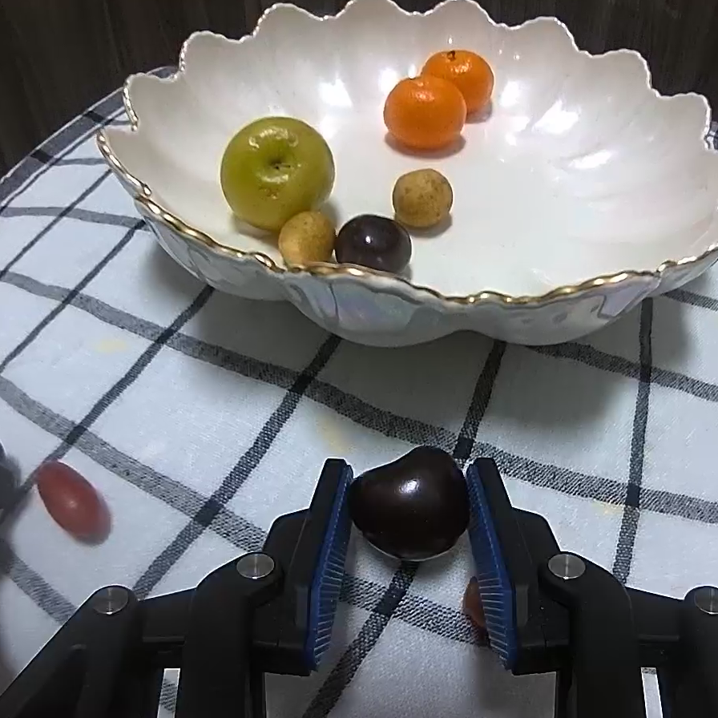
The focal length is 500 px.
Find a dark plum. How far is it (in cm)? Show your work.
Position in the image: (373, 244)
Endpoints: (337, 235), (411, 249)
Size in pixels = √((411 - 337)² + (249 - 235)²) = 75 px
Actual size ≈ 2.7 cm
Depth = focal length × actual size / size in pixels = 500 × 2.7 / 75 = 18.0 cm
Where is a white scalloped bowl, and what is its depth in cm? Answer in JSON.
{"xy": [562, 300], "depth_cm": 11.1}
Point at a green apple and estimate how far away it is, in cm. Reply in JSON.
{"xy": [277, 174], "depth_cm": 17.4}
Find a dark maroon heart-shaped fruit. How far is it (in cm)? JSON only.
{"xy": [409, 502], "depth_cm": 10.5}
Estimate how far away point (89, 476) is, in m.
0.134
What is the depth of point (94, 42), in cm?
69.9
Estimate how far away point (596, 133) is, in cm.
25.0
